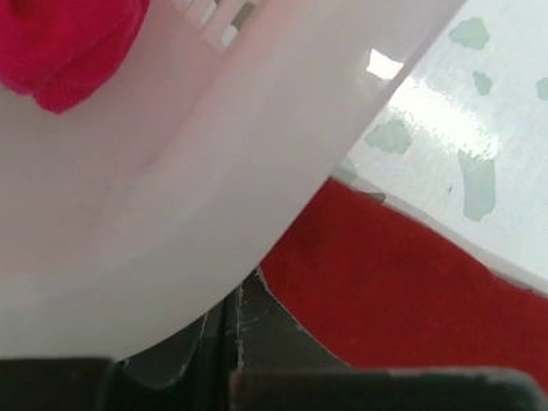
closest between the spot at pixel 490,50 and the basket seen at 21,244: the basket seen at 21,244
closest between the spot at pixel 400,270 and the spot at pixel 295,324: the spot at pixel 295,324
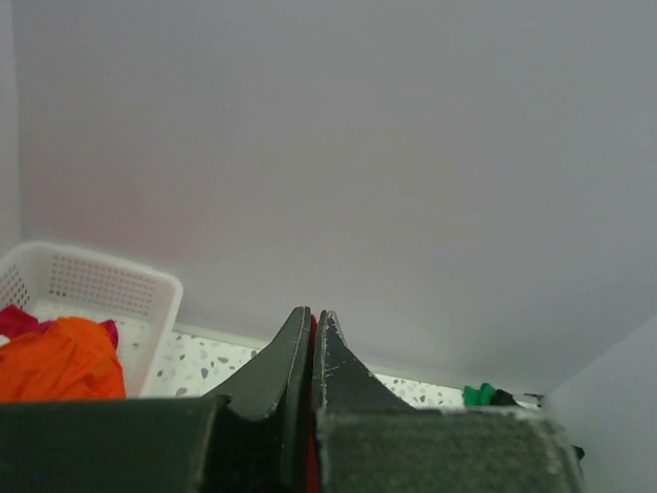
closest between the orange t-shirt seen at 58,362 and the basket seen at 100,282: the orange t-shirt
closest between the spot at pixel 12,381 and the spot at pixel 588,480: the spot at pixel 12,381
